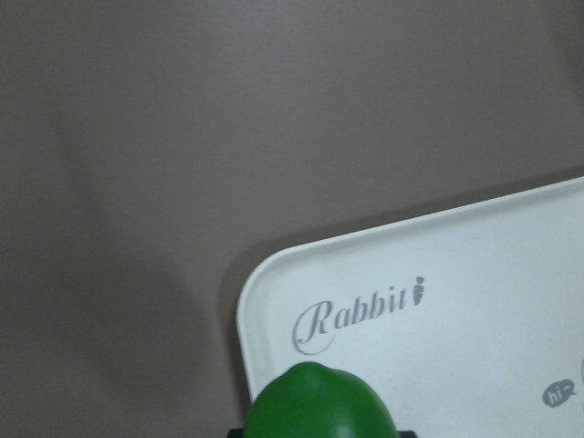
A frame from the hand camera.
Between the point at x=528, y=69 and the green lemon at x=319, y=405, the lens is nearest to the green lemon at x=319, y=405.
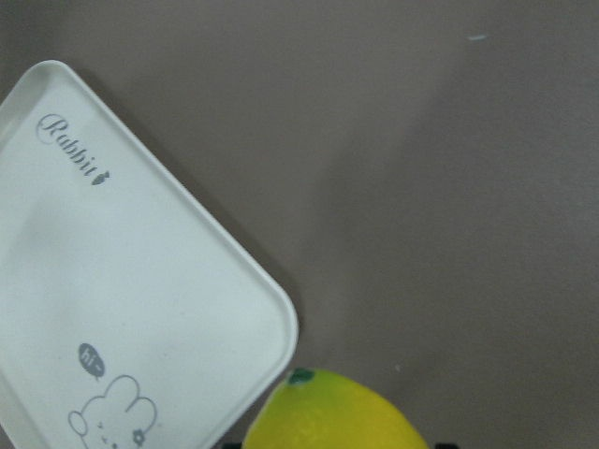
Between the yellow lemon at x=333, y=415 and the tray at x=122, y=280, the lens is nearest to the yellow lemon.
